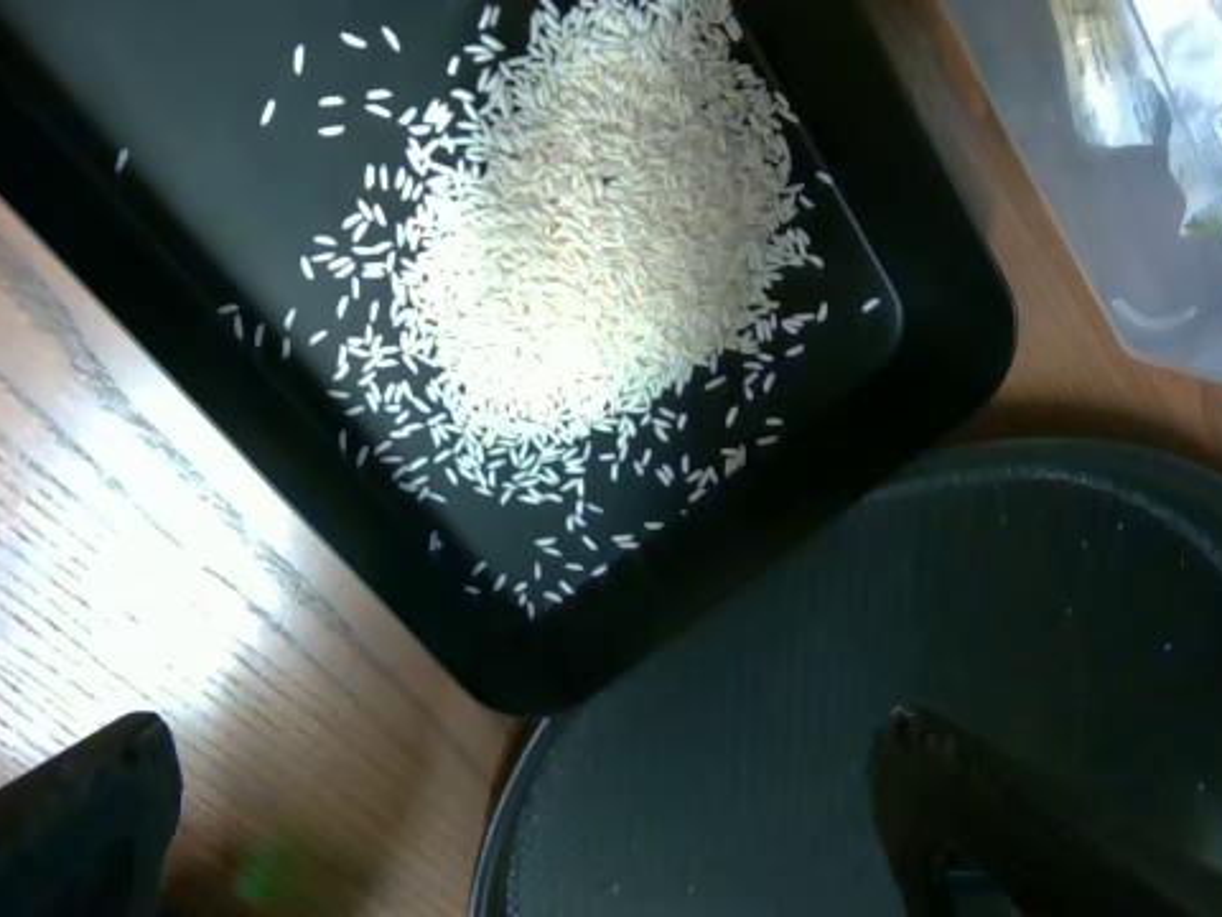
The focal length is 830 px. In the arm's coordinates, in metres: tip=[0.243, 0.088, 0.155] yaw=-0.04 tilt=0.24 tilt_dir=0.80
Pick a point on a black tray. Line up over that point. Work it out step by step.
Black tray: pixel (59, 80)
Going straight down, the gripper lands at: (442, 419)
Offset right in the picture ≈ -0.098 m
Offset up in the picture ≈ 0.093 m
Picture right, in the arm's axes = (cos(yaw), sin(yaw)) = (cos(-0.04), sin(-0.04)) = (0.999, -0.040)
Picture up, in the arm's axes = (-sin(yaw), cos(yaw)) = (0.040, 0.999)
Move = offset right × picture right + offset up × picture up = -0.098 × (0.999, -0.040) + 0.093 × (0.040, 0.999) = (-0.094, 0.097) m
Goal = tip + move = (0.243, 0.088) + (-0.094, 0.097) = (0.149, 0.185) m
Distance to move = √((-0.094)² + 0.097²) = 0.135 m
Lined up already (within 0.02 m)? 0.135 ≥ 0.02, so no
